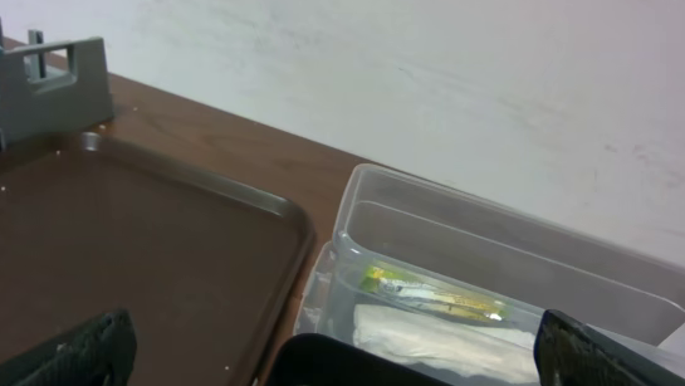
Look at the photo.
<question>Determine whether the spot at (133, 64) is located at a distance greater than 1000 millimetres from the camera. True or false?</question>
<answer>false</answer>
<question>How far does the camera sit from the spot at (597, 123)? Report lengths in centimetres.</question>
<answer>Roughly 55.0 centimetres from the viewpoint.</answer>
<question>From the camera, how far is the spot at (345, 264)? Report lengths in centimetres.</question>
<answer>Somewhere near 31.6 centimetres.</answer>
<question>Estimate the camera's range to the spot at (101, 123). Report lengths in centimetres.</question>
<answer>The depth is 49.2 centimetres.</answer>
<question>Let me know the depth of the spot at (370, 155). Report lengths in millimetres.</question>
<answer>About 625 millimetres from the camera.</answer>
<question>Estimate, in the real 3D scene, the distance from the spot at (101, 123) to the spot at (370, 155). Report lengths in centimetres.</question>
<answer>It comes to 36.6 centimetres.</answer>
